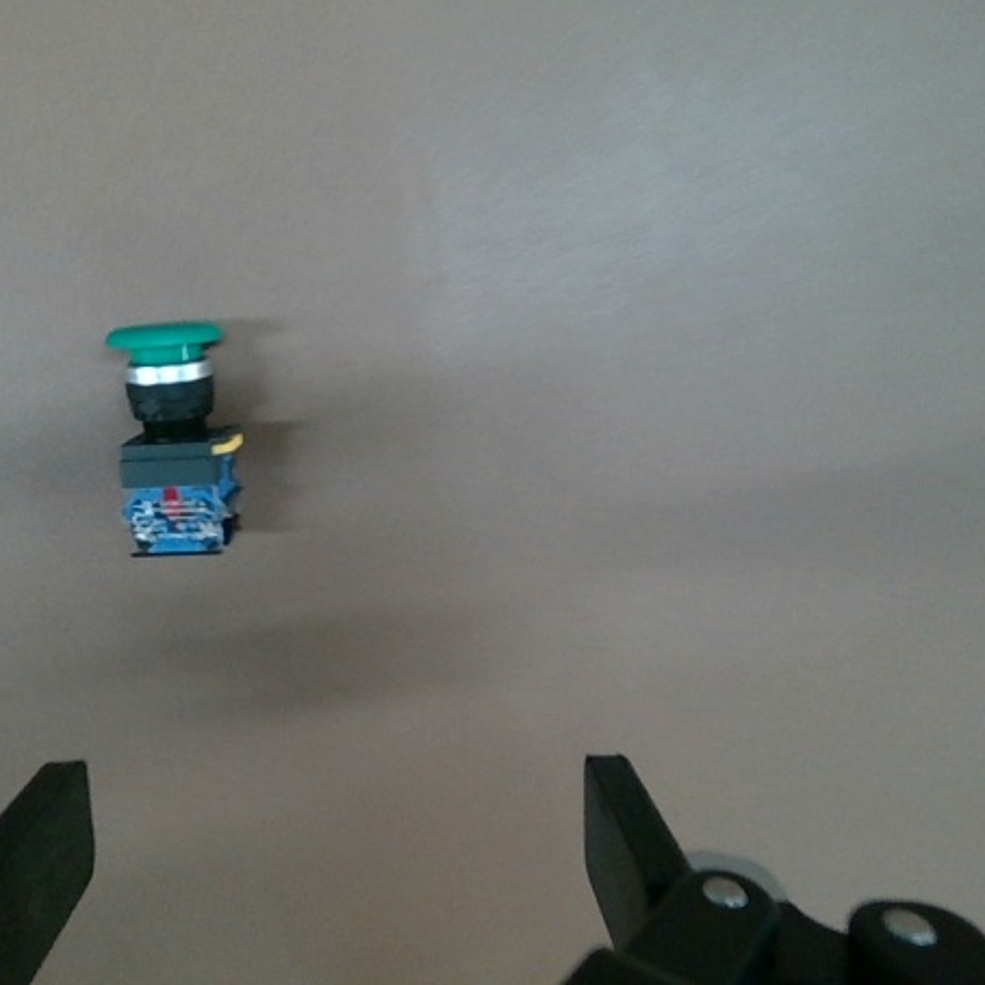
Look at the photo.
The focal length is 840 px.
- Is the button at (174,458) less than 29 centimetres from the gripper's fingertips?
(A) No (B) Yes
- (B)
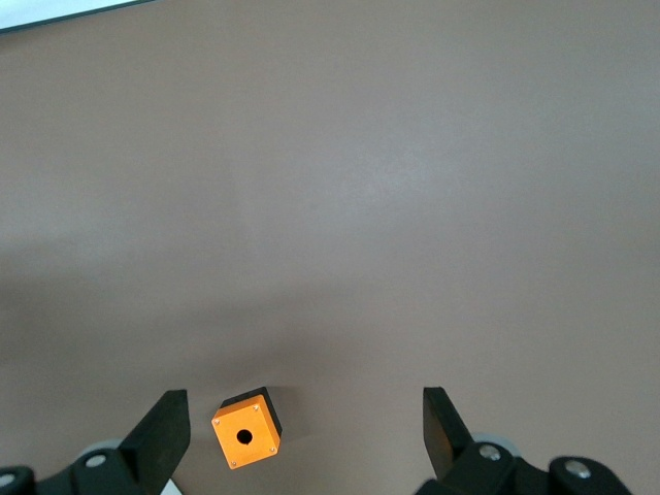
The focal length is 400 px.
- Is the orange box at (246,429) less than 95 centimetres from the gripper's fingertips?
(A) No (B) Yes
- (B)
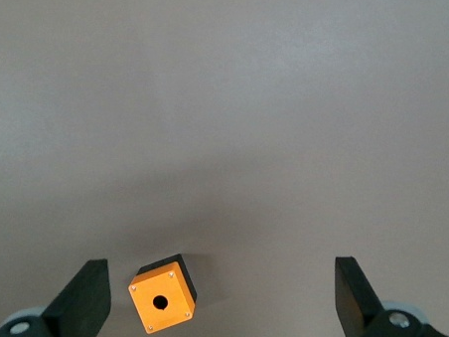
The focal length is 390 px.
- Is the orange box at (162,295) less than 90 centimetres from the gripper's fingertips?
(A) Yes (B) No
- (A)
